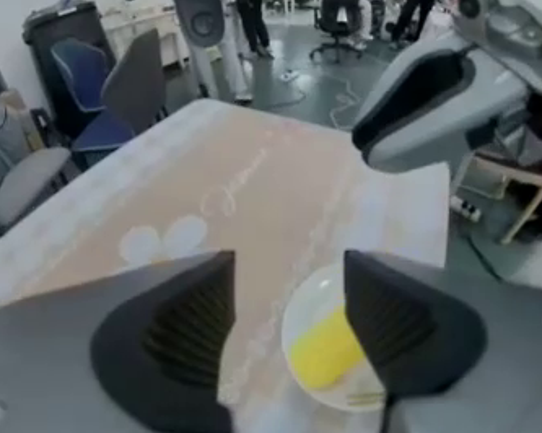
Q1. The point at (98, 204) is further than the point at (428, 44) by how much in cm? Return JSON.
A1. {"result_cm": 28.0}

